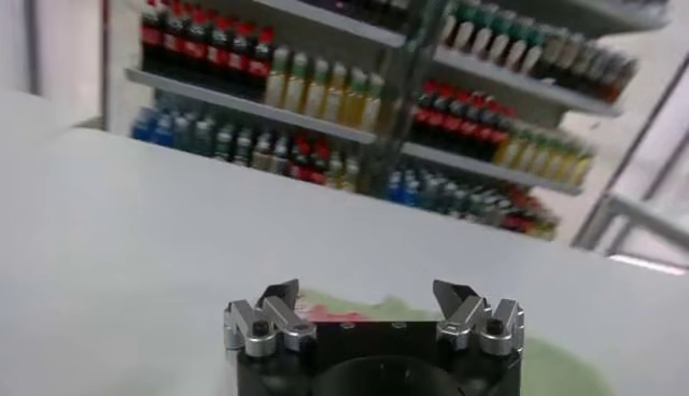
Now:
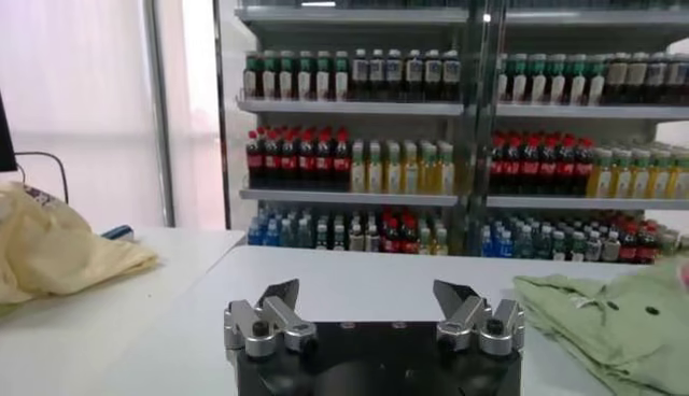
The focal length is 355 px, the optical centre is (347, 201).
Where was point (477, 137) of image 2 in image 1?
[410, 78]
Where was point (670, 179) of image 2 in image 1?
[561, 163]
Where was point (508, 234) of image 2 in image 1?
[416, 184]
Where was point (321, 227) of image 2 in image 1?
[224, 136]
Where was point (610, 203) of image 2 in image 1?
[511, 175]
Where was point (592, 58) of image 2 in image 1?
[537, 27]
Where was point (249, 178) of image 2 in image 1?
[141, 56]
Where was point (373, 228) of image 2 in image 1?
[281, 149]
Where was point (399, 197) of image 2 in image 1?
[317, 122]
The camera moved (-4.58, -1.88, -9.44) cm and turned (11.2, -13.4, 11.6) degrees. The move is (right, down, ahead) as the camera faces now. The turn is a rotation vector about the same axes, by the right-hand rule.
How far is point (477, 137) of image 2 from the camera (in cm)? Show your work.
Match in image 1: (410, 78)
Lens distortion: small
Without the rotation = (410, 78) rotated by (-11.2, 13.4, -11.6) degrees = (475, 128)
Disparity in y = 128 - 137 = -9 px, too small to triangulate
Estimated depth ~ 128.9 cm
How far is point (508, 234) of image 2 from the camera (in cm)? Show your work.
Match in image 1: (416, 184)
Lens distortion: small
Without the rotation = (416, 184) rotated by (-11.2, 13.4, -11.6) degrees = (510, 231)
Disparity in y = 231 - 234 = -3 px, too small to triangulate
Estimated depth ~ 146.2 cm
